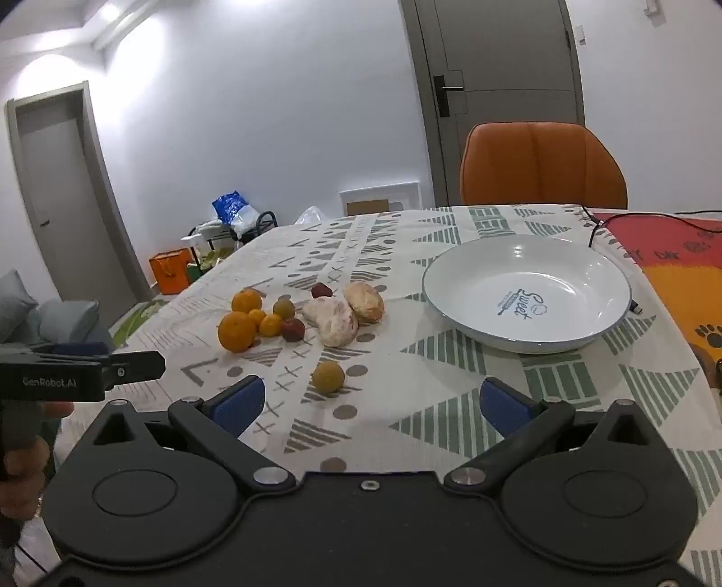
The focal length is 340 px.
[request] How far is the spot at (248, 126) to the spot at (170, 296)? Measure in feet. Number only.
[reply] 4.9
[request] How far is the spot at (363, 175) to the spot at (201, 165)? Measure in feet. Number only.
[reply] 3.7
[request] How far is the spot at (154, 405) to the spot at (357, 447)? Measure in feet. Number only.
[reply] 0.7
[request] Is the spot at (350, 97) less than 8ft from the camera? True or false?
[reply] True
[request] please estimate depth for the spot at (363, 175)
Measure in feet. Number only.
[reply] 5.9
